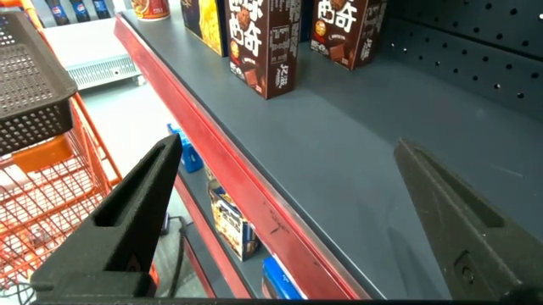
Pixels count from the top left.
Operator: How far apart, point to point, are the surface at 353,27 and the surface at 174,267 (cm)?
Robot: 102.0 centimetres
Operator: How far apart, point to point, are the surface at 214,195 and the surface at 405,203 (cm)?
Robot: 39.3 centimetres
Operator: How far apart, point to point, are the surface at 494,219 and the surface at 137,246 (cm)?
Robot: 10.2 centimetres
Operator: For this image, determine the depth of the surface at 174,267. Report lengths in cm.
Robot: 104.7 centimetres
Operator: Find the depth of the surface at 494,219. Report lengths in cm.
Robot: 7.9 centimetres
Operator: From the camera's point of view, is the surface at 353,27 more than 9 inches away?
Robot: yep
